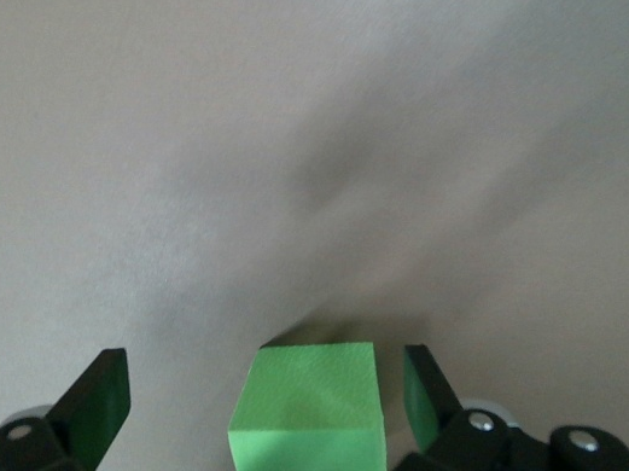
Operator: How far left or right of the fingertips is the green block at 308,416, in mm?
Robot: 15 mm right.
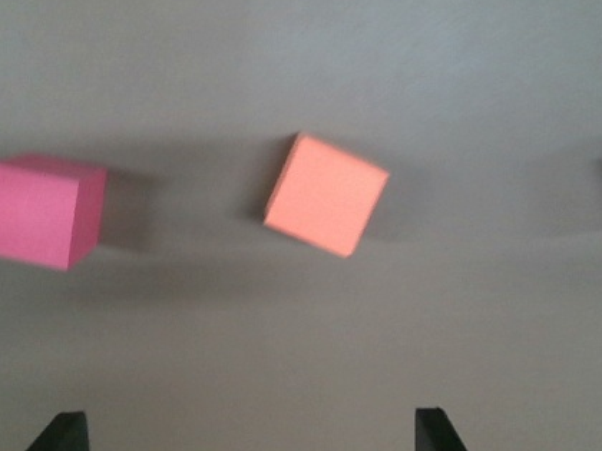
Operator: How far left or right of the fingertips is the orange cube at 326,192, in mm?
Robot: 35 mm right.
